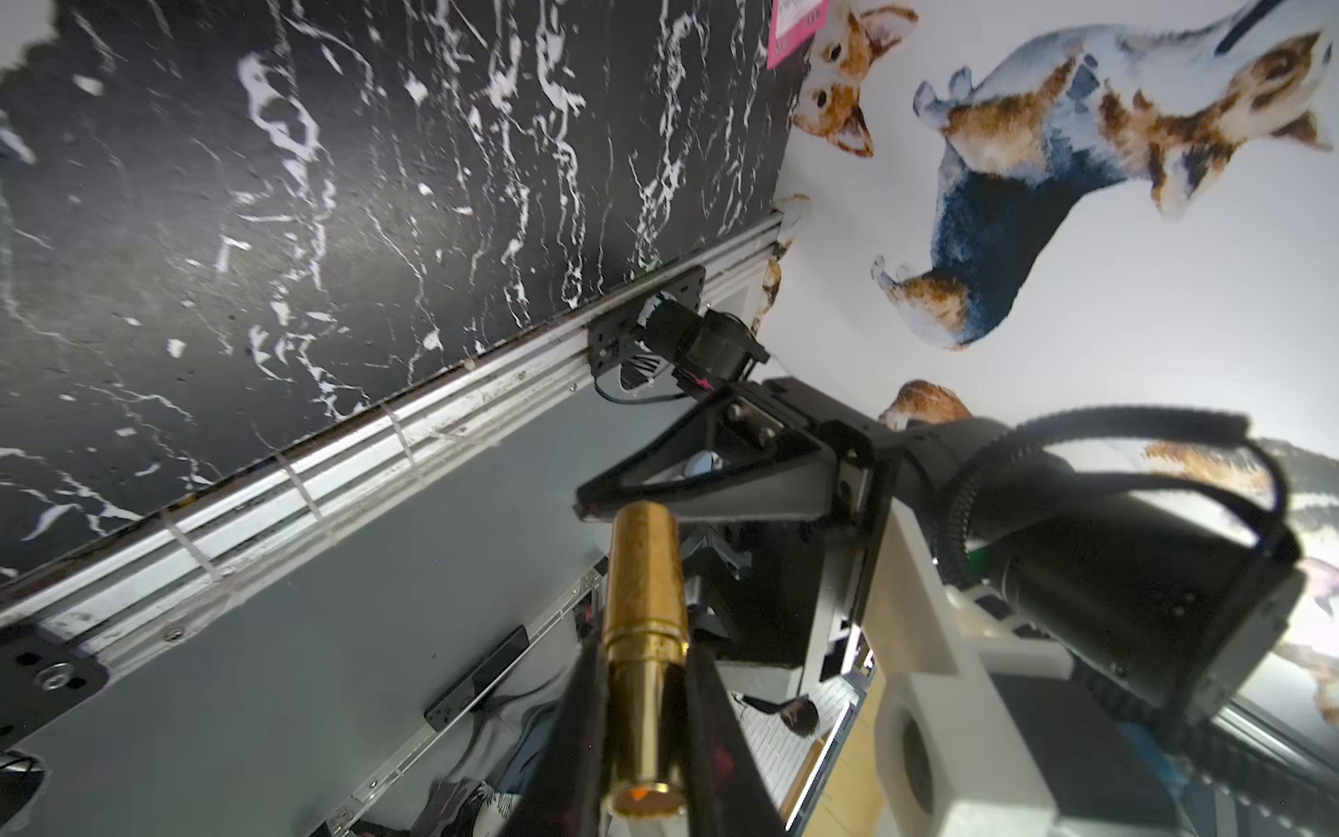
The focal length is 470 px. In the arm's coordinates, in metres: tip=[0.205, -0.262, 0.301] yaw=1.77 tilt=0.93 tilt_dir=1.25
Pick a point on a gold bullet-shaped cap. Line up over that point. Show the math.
Gold bullet-shaped cap: at (639, 690)
Spot straight below the gripper: (606, 623)
Gap right in the picture ≈ -0.005 m (as if seen from straight overhead; perspective puts the point's pixel right of the landing spot)
Gap up in the picture ≈ 0.008 m (as if seen from straight overhead; perspective puts the point's pixel below the landing spot)
Picture right, in the arm's axes = (cos(yaw), sin(yaw)) = (cos(1.77), sin(1.77)) = (-0.198, 0.980)
Picture up, in the arm's axes = (-sin(yaw), cos(yaw)) = (-0.980, -0.198)
Move = gap right × picture right + gap up × picture up = -0.005 × (-0.198, 0.980) + 0.008 × (-0.980, -0.198) = (-0.007, -0.006) m
New position = tip + move = (0.205, -0.262) + (-0.007, -0.006) = (0.198, -0.268) m
Distance to move = √((-0.007)² + (-0.006)²) = 0.009 m
Already lined up (within 0.02 m)? 0.009 < 0.02, so yes
